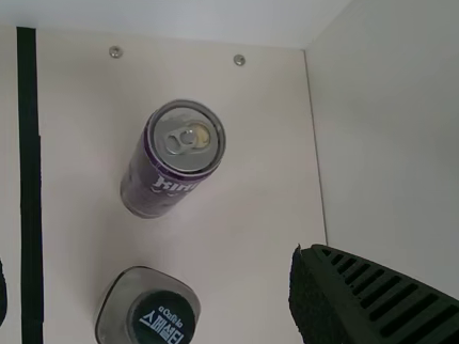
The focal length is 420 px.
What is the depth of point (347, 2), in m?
0.422
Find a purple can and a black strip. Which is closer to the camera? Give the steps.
Purple can: at (180, 149), depth ≈ 27.9 cm
Black strip: at (29, 127), depth ≈ 40.6 cm
Compare the depths: 27.9 < 40.6
Answer: purple can
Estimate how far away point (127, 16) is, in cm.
41.8
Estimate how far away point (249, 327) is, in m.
0.429
